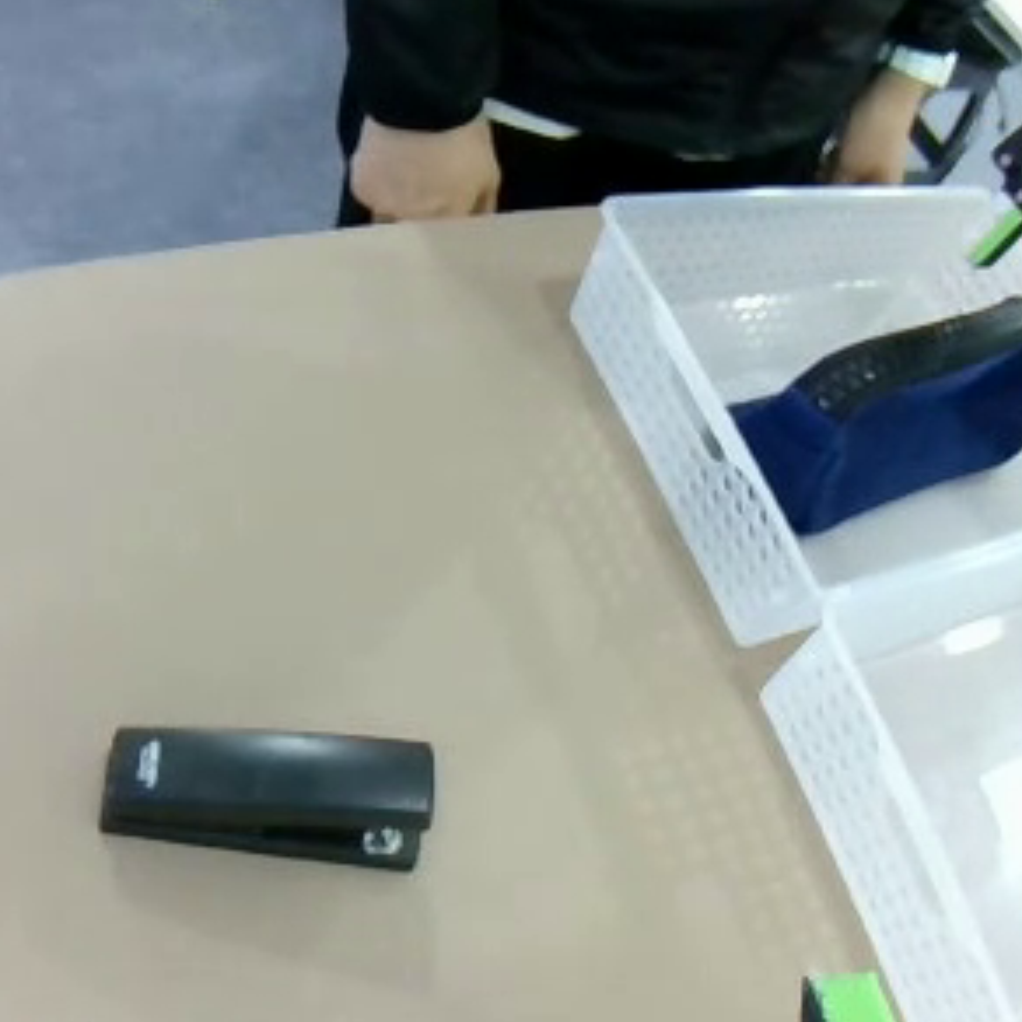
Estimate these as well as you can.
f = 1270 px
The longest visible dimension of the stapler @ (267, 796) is 0.113m.
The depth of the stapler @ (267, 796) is 0.427m.
